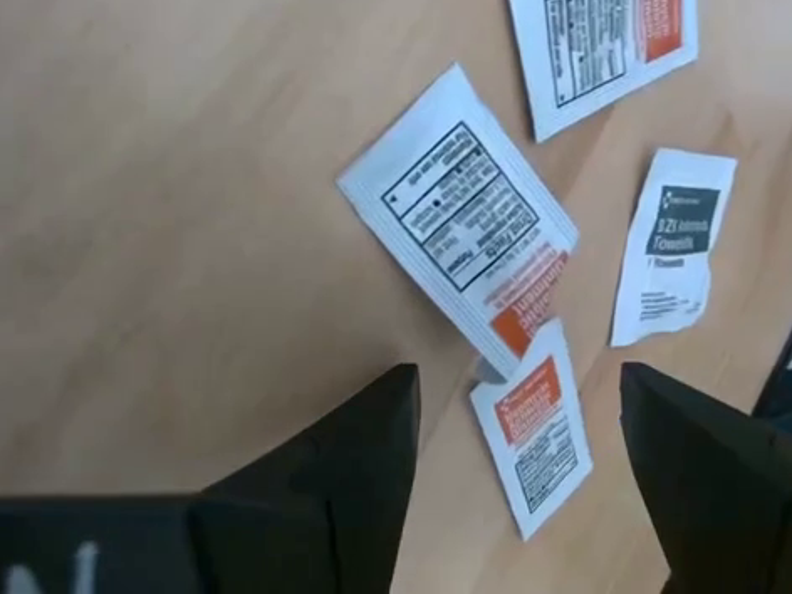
Ignoring the half of the frame that the orange-printed packet at (527, 408) is missing from, which half remains to look at, left or right?
Answer: Right.
If you convert top-origin pixel y to y-up coordinates using y' = height - y, which has the larger y', the white packet at (448, 197) or the orange-printed packet at (527, 408)?
Answer: The white packet.
